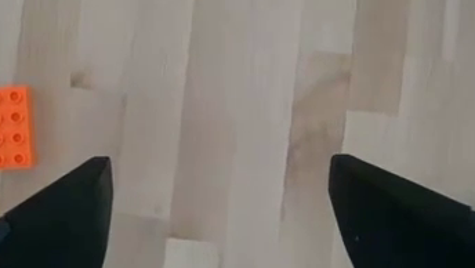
Q: Give the distance from the end effector fingertips to the orange oblong block. Use a full sentence.
A: From the end effector fingertips to the orange oblong block it is 279 mm.
